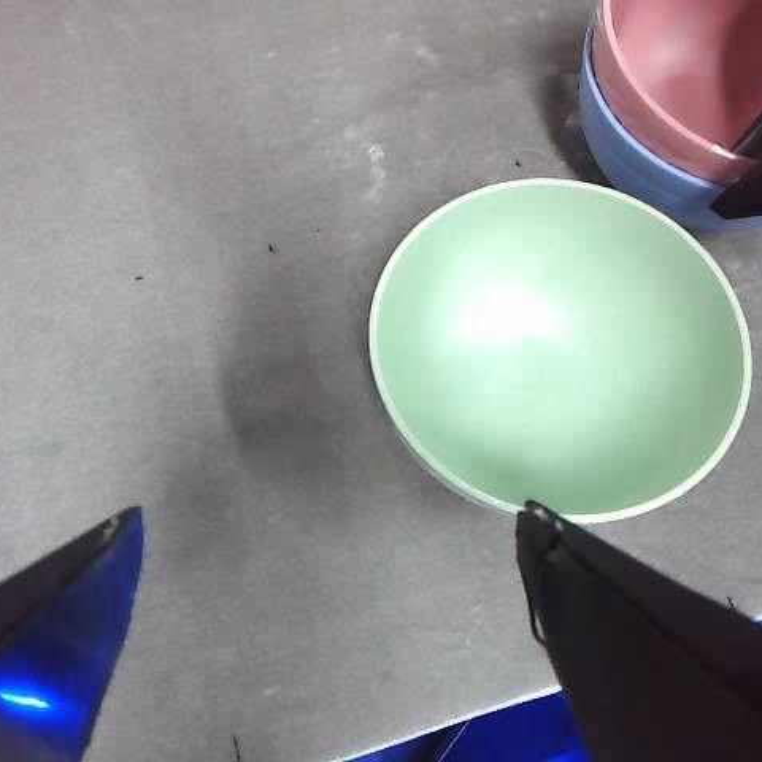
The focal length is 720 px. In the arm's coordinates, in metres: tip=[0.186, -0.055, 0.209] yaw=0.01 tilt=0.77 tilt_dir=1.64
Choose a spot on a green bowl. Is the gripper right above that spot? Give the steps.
Green bowl: pixel (561, 337)
Spot straight below the gripper: (360, 628)
Gap right in the picture ≈ 0.101 m
Gap up in the picture ≈ 0.134 m
Picture right, in the arm's axes = (cos(yaw), sin(yaw)) = (cos(0.01), sin(0.01)) = (1.000, 0.010)
Picture up, in the arm's axes = (-sin(yaw), cos(yaw)) = (-0.010, 1.000)
Move = gap right × picture right + gap up × picture up = 0.101 × (1.000, 0.010) + 0.134 × (-0.010, 1.000) = (0.100, 0.135) m
Goal = tip + move = (0.186, -0.055) + (0.100, 0.135) = (0.286, 0.080) m
Distance to move = √(0.100² + 0.135²) = 0.168 m
Lined up (within 0.02 m)? 0.168 ≥ 0.02, so no
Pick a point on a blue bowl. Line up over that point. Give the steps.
Blue bowl: pixel (627, 162)
Spot straight below the gripper: (360, 628)
Gap right in the picture ≈ 0.129 m
Gap up in the picture ≈ 0.199 m
Picture right, in the arm's axes = (cos(yaw), sin(yaw)) = (cos(0.01), sin(0.01)) = (1.000, 0.010)
Picture up, in the arm's axes = (-sin(yaw), cos(yaw)) = (-0.010, 1.000)
Move = gap right × picture right + gap up × picture up = 0.129 × (1.000, 0.010) + 0.199 × (-0.010, 1.000) = (0.127, 0.200) m
Goal = tip + move = (0.186, -0.055) + (0.127, 0.200) = (0.313, 0.145) m
Distance to move = √(0.127² + 0.200²) = 0.237 m
Lined up to begin with (within 0.02 m)? 0.237 ≥ 0.02, so no
